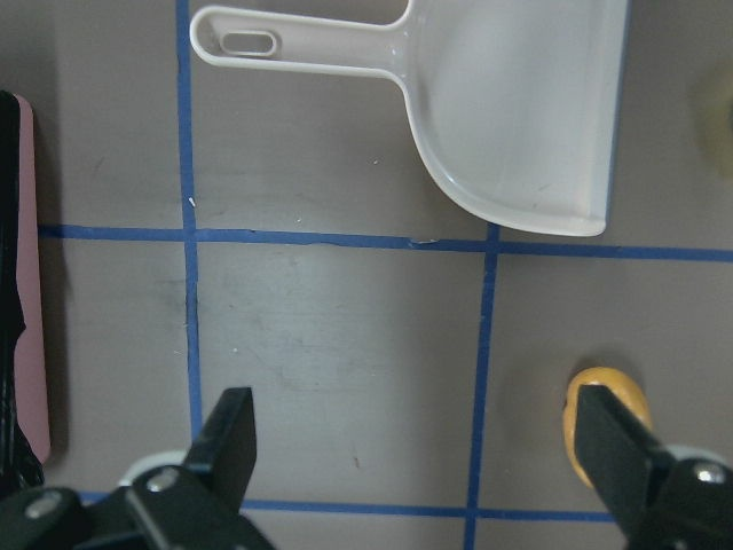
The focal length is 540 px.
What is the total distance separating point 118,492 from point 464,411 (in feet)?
1.242

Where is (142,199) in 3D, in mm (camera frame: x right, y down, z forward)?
(-180, -56, 414)

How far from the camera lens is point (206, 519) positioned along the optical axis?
8.6 cm

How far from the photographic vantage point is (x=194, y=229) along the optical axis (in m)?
0.419

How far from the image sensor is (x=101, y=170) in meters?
0.410

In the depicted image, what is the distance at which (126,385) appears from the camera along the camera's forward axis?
446 millimetres

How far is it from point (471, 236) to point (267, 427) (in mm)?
233

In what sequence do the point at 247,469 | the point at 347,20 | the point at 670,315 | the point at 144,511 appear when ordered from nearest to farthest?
the point at 144,511, the point at 247,469, the point at 347,20, the point at 670,315

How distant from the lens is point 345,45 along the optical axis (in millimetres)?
340

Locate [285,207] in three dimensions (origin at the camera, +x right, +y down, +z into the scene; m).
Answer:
(-0.070, -0.050, 0.415)

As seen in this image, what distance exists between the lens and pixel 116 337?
0.438 metres

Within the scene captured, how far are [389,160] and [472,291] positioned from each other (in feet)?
0.400

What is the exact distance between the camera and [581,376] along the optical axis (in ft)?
1.399

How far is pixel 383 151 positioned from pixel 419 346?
0.519 feet

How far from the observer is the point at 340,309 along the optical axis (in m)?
0.432

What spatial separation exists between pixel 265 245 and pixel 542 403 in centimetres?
26.3

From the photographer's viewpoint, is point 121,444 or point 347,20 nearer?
point 347,20

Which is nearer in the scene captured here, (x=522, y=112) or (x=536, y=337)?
(x=522, y=112)

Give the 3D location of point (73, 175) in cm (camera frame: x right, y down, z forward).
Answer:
(-23.2, -7.4, 41.1)

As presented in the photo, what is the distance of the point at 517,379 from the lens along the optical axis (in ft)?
1.456

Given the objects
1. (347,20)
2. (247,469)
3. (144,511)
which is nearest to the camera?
(144,511)

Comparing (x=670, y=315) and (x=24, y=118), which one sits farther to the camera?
(x=670, y=315)

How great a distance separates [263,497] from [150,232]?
0.246 m
